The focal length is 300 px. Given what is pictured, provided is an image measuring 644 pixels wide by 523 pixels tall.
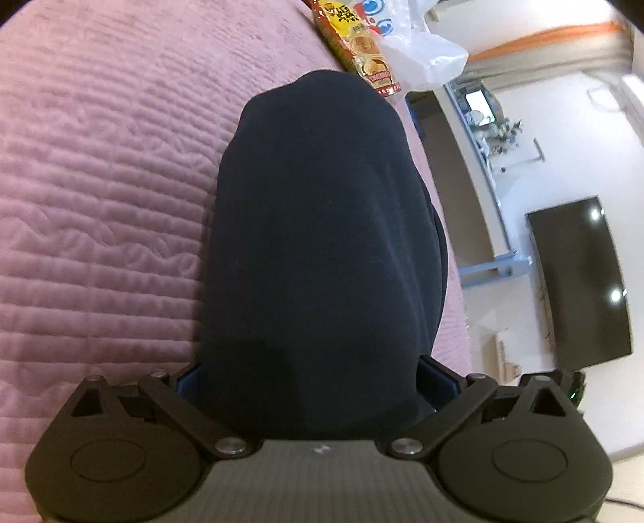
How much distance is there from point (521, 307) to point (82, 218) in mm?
1956

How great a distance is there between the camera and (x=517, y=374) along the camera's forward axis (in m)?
1.44

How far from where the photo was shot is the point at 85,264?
0.10 m

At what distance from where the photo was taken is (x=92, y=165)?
9.9cm

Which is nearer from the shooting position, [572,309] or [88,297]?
[88,297]

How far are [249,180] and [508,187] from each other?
201.4 centimetres

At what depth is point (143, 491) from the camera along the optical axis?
0.130 feet

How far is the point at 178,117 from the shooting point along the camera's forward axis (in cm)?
14.2

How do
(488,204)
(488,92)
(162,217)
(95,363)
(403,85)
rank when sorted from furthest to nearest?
(488,92) > (488,204) > (403,85) > (162,217) > (95,363)

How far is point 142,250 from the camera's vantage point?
120 mm

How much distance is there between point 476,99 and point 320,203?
2.12 m

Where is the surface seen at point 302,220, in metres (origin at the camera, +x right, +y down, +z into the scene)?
(-0.007, -0.025, 0.118)

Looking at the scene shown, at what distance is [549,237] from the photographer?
1383 millimetres

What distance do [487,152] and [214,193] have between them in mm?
1981

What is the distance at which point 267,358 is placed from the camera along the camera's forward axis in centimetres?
10.8

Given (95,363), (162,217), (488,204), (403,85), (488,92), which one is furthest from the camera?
(488,92)

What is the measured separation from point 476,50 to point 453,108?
707 mm

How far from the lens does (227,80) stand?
18.3 centimetres

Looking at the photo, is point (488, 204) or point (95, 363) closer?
point (95, 363)

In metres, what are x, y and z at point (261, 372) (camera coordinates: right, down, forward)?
(-0.021, 0.033, 0.106)

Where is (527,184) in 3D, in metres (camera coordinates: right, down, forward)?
(1.325, -0.636, 1.517)

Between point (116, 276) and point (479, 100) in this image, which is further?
point (479, 100)

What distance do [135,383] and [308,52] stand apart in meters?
0.42
